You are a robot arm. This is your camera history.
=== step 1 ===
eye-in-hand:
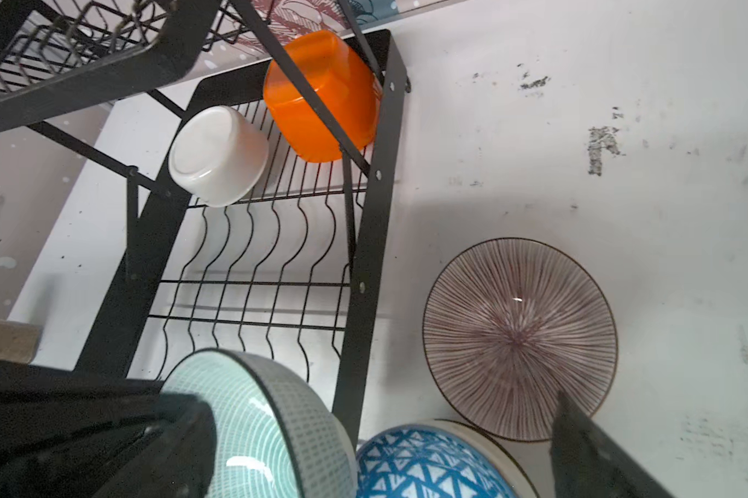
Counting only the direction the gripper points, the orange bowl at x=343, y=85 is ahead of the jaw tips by 0.295 meters.
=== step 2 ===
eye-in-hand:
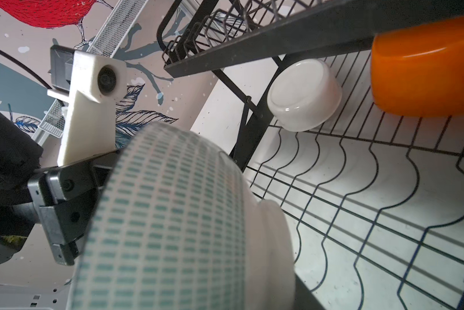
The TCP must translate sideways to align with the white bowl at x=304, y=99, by 0.148 meters right.
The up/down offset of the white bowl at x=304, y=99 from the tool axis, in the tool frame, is 0.024 meters up.
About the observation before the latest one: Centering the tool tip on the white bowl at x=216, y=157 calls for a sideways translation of 0.176 meters left.
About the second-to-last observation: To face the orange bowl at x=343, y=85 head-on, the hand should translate 0.034 meters left and 0.030 meters up.
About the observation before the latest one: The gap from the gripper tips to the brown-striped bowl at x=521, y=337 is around 0.203 meters.
